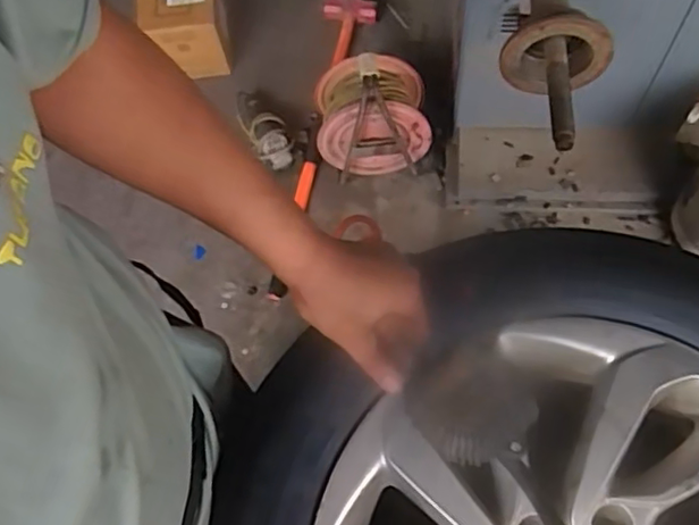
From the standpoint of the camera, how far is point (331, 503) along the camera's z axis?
22.28 inches

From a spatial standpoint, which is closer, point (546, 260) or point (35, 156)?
point (35, 156)

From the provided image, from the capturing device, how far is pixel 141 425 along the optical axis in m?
0.379

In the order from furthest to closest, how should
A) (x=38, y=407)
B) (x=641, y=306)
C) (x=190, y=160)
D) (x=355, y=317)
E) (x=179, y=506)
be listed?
1. (x=641, y=306)
2. (x=355, y=317)
3. (x=190, y=160)
4. (x=179, y=506)
5. (x=38, y=407)

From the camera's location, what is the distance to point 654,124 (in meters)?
1.625

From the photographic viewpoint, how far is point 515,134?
5.330ft

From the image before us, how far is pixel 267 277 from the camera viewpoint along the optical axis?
5.299 feet

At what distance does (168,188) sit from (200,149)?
0.138 feet

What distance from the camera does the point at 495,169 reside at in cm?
163.4

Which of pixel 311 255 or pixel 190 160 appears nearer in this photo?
pixel 190 160

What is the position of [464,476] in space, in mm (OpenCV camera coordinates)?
(98, 182, 561)

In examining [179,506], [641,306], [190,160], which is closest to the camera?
[179,506]

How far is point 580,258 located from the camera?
2.055ft

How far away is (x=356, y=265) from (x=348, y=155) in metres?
1.104

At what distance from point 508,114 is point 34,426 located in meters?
1.460

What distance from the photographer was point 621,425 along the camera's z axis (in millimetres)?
570

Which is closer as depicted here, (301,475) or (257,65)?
(301,475)

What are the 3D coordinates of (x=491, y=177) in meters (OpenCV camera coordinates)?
(0.351, -0.208, 1.625)

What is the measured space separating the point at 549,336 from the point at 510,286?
0.194 feet

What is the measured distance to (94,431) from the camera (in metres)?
0.337

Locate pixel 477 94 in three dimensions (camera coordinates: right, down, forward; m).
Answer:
(0.305, -0.399, 1.574)

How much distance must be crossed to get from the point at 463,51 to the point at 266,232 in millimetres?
1081

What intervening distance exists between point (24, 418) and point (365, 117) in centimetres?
128.9
